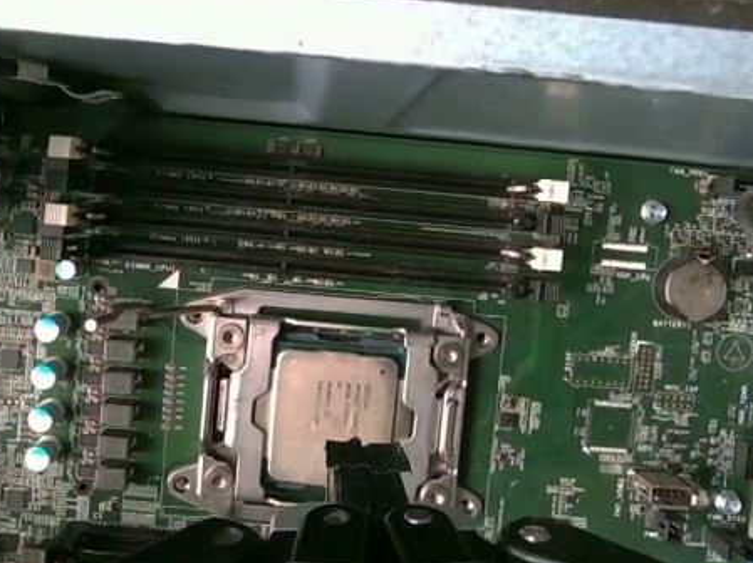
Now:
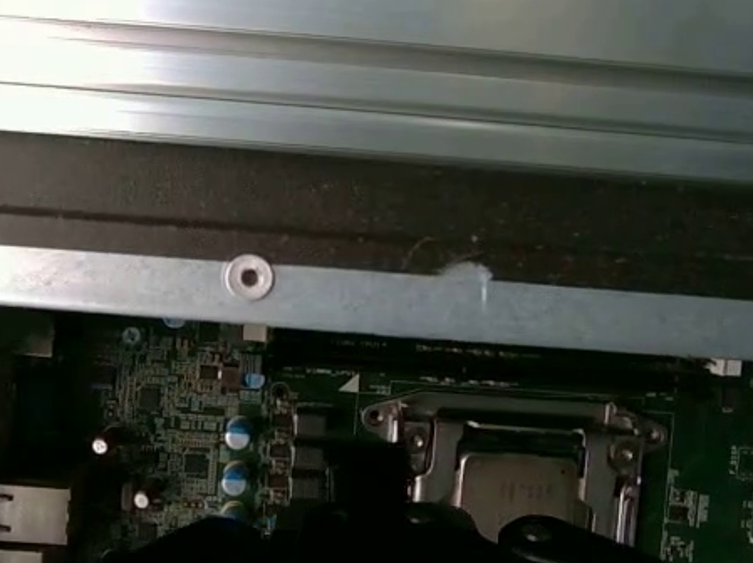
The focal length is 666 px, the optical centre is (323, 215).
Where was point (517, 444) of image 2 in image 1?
[339, 344]
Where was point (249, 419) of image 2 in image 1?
[65, 314]
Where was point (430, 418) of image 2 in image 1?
[248, 315]
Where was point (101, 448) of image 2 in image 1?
out of view
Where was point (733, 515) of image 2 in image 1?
[566, 422]
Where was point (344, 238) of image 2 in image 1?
moved
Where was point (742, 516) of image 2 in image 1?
[575, 424]
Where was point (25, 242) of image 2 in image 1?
out of view
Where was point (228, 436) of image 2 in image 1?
[38, 328]
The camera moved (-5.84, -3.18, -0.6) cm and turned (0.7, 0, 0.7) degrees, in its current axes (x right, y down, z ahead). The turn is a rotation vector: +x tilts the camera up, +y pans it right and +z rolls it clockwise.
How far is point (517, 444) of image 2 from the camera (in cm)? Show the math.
Match in image 1: (339, 344)
Lens distortion: small
Without the rotation = (339, 344) rotated by (-0.7, 0, -0.7) degrees = (341, 352)
Shift in x = 341 − 517 = -176 px
Pixels from centre = 341 − 323 = 18 px
Depth = (focal length × move right − pixels from centre × move ahead) ÷ shift = (666 × (-5.84) − 18 × (-0.6)) ÷ (-176) = (-3889.44 − (-10.8)) ÷ (-176) = -3878.64 ÷ (-176) = 22.0 cm
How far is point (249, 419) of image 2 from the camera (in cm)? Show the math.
Match in image 1: (65, 314)
Lens distortion: small
Without the rotation = (65, 314) rotated by (-0.7, 0, -0.7) degrees = (66, 325)
Shift in x = 66 − 249 = -183 px
Pixels from centre = 66 − 323 = -257 px
Depth = (focal length × move right − pixels from centre × move ahead) ÷ shift = (666 × (-5.84) − (-257) × (-0.6)) ÷ (-183) = (-3889.44 − 154.2) ÷ (-183) = -4043.64 ÷ (-183) = 22.1 cm
